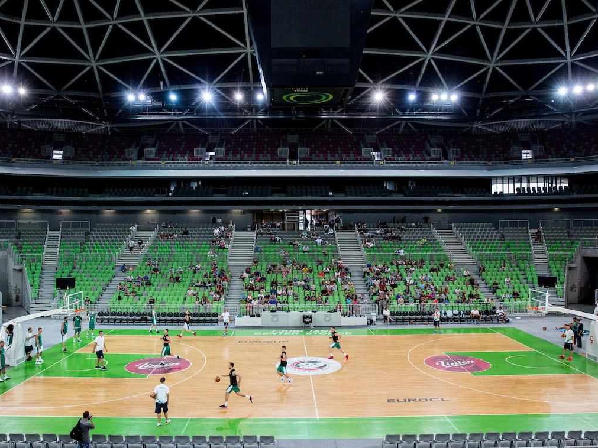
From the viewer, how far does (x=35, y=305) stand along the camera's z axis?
1378 inches

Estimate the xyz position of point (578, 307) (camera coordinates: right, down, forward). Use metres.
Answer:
(22.72, 6.75, 38.18)

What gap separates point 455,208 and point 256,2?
4374 centimetres

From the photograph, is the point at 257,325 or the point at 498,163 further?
the point at 498,163

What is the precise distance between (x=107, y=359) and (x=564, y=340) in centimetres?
2568

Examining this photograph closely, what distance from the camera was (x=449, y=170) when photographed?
48801 millimetres

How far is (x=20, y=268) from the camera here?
3744cm

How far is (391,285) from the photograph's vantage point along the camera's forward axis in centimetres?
3574

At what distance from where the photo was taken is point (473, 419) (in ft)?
51.2

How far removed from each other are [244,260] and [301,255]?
512 centimetres

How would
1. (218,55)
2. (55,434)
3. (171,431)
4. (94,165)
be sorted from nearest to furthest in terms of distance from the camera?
(55,434) < (171,431) < (218,55) < (94,165)

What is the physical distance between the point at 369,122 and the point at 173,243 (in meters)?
25.1

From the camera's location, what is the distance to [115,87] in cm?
4381

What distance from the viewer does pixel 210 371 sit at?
21192 millimetres

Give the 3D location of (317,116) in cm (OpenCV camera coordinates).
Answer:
(176, -1016, 4353)

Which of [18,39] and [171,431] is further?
[18,39]

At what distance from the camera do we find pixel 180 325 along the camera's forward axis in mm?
31426

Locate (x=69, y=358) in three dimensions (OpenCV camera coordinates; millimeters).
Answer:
(-11708, 6862, 23229)

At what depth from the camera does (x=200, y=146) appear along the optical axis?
51.1m

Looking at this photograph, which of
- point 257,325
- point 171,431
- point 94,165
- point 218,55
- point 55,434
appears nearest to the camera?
point 55,434

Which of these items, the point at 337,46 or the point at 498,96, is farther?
the point at 498,96

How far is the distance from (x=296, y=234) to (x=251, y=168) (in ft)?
28.1

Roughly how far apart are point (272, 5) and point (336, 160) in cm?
3828
